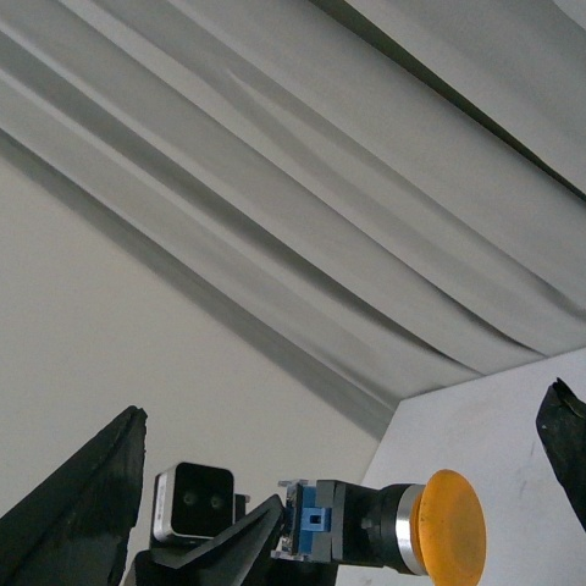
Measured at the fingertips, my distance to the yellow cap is 8.2 centimeters.
